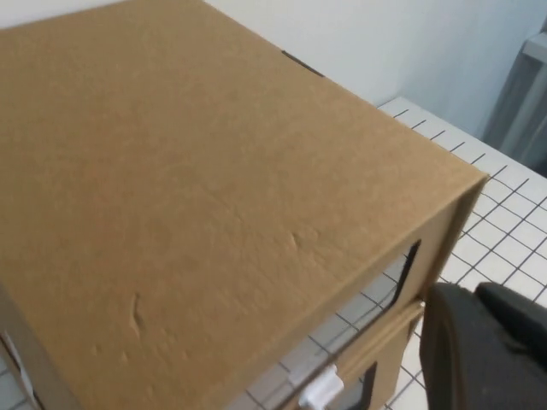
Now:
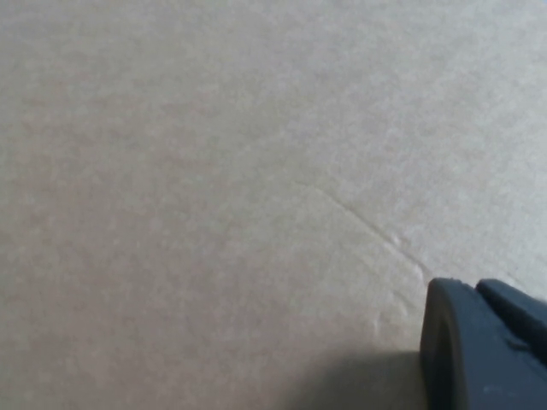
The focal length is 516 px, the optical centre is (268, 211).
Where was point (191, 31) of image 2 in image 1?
[153, 107]
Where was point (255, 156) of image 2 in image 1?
[175, 165]
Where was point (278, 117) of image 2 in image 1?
[190, 148]
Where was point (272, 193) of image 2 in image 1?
[180, 180]
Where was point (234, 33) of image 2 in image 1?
[176, 109]
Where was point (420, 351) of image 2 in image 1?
on the gripper
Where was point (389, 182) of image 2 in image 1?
[239, 178]
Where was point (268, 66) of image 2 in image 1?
[190, 125]
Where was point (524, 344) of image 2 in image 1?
on the gripper
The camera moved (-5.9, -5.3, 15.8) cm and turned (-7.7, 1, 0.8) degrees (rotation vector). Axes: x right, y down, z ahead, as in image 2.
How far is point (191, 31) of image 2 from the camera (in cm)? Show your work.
Match in image 1: (153, 107)
Lens distortion: small
Without the rotation = (153, 107) rotated by (7.7, -1, -0.8) degrees = (137, 34)
Disparity in x = 137 - 191 = -54 px
Pixels from centre = 137 - 268 = -131 px
Depth = (focal length × move right - pixels from centre × move ahead) / disparity = (516 × (-5.9) - (-131) × 15.8) / (-54) = (-3044.4 - (-2069.8)) / (-54) = -974.6 / (-54) = 18.0 cm
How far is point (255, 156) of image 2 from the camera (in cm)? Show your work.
Match in image 1: (175, 165)
Lens distortion: small
Without the rotation = (175, 165) rotated by (7.7, -1, -0.8) degrees = (162, 95)
Disparity in x = 162 - 255 = -93 px
Pixels from centre = 162 - 268 = -106 px
Depth = (focal length × move right - pixels from centre × move ahead) / disparity = (516 × (-5.9) - (-106) × 15.8) / (-93) = (-3044.4 - (-1674.8)) / (-93) = -1369.6 / (-93) = 14.7 cm
